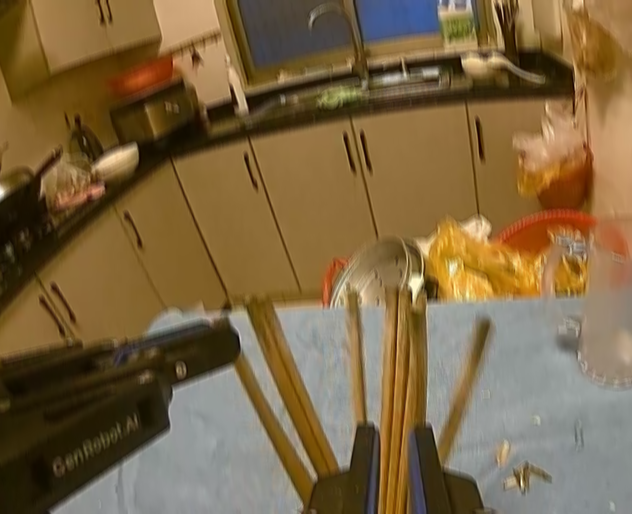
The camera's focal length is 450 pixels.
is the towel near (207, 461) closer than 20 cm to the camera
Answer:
No
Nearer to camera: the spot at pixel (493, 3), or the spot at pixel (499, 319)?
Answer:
The spot at pixel (499, 319) is nearer the lens.
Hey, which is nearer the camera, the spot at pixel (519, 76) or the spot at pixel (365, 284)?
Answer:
That would be the spot at pixel (365, 284).
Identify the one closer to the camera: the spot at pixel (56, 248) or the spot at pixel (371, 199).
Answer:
I'd say the spot at pixel (56, 248).
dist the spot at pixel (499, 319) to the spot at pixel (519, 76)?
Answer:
approx 107.2 cm
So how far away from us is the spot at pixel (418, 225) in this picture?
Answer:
Roughly 151.8 cm.
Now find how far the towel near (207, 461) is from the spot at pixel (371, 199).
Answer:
Estimated: 121.6 cm.
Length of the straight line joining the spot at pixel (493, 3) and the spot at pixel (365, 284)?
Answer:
Looks like 132.5 cm.
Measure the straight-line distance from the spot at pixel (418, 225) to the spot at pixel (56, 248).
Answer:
Somewhere around 117.5 cm.
